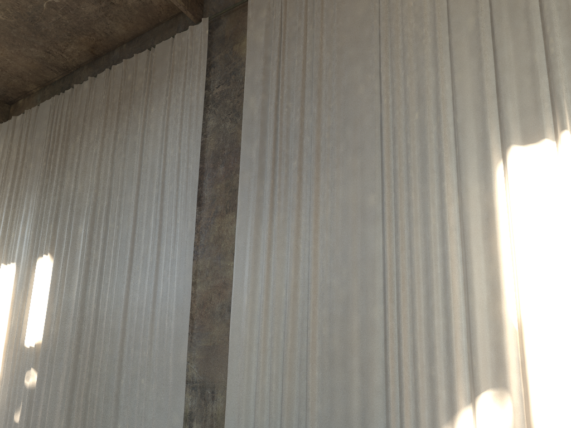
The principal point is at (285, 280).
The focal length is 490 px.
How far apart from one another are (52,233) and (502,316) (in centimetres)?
950

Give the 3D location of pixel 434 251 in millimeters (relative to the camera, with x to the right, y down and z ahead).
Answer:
(1871, -359, 6146)

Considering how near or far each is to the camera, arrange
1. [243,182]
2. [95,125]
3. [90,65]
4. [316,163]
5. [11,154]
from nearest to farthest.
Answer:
[316,163] < [243,182] < [95,125] < [90,65] < [11,154]

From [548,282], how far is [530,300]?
0.91 feet

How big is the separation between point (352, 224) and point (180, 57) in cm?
565

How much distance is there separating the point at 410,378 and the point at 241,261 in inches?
128

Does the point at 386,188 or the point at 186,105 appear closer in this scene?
the point at 386,188

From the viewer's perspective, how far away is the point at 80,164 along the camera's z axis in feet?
36.3

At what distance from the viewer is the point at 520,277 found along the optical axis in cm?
550

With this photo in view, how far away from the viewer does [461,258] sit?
237 inches

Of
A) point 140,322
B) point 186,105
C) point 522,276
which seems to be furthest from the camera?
point 186,105

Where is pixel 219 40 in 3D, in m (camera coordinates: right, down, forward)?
(-1.29, -4.66, 9.55)

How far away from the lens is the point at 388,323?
6.22 meters

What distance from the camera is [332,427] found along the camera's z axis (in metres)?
6.40

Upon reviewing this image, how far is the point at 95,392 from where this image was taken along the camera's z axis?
29.8 feet

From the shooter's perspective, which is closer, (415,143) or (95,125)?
(415,143)

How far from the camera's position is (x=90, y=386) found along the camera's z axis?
9.26 metres

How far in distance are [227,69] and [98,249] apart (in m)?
4.38

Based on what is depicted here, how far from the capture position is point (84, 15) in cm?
1055

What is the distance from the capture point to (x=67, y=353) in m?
9.78

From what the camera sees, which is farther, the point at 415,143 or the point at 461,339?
the point at 415,143

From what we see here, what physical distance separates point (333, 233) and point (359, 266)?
66 cm

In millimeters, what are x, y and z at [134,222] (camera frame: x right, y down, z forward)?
(-2923, -1128, 9497)
